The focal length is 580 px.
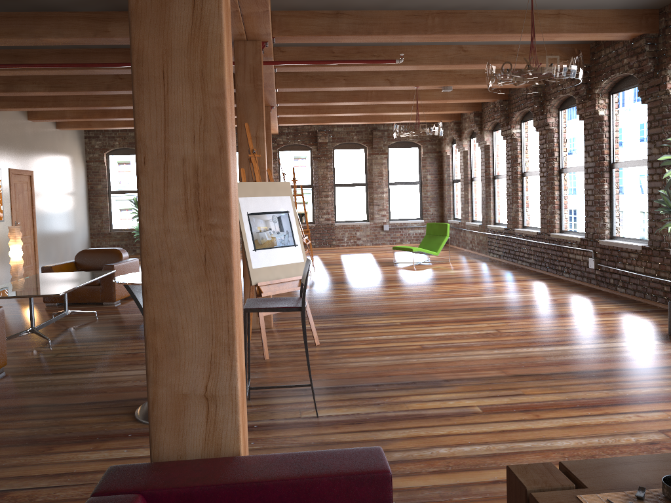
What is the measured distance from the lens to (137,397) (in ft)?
13.8

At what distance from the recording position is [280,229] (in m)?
5.50

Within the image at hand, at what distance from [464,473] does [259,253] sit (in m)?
2.88

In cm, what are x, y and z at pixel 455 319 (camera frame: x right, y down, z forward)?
(133, 105, 644)

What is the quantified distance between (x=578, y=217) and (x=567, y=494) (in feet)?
26.0

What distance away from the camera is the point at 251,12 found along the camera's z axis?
205 inches

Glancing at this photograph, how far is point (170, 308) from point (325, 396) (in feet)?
8.12

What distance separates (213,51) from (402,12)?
4903mm

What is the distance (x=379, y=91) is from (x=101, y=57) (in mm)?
5034

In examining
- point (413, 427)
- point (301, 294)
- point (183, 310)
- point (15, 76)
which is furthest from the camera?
point (15, 76)

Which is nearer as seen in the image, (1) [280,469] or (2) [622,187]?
(1) [280,469]

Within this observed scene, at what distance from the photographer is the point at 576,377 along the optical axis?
432 cm

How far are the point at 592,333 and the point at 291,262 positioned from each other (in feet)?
9.79

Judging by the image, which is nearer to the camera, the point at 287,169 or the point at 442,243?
the point at 442,243

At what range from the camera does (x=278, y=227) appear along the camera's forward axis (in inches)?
216

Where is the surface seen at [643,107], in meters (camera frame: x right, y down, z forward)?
(3.84, -1.47, 7.25)

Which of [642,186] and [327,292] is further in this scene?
[327,292]

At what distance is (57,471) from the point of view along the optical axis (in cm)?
307

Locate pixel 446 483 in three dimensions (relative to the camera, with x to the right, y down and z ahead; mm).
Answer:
(538, 1252, 2812)

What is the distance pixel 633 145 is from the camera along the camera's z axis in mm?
7480

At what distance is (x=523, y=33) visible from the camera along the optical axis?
640cm

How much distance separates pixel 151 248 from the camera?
1.83 m

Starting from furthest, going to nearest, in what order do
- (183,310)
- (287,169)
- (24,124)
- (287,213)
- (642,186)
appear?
(287,169), (24,124), (642,186), (287,213), (183,310)
